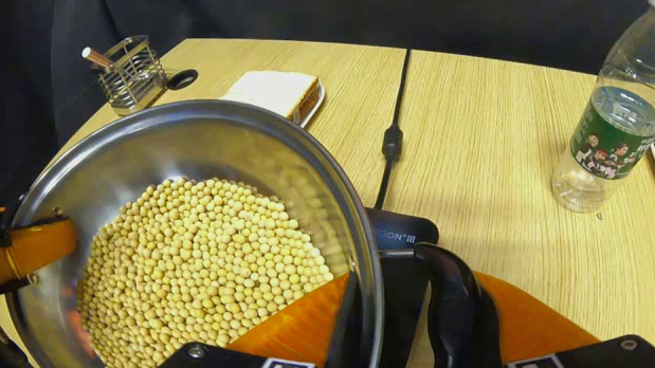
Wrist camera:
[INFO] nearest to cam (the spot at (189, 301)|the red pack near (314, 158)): no red pack in this image
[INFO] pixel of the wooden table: (510, 164)
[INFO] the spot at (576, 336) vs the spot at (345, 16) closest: the spot at (576, 336)
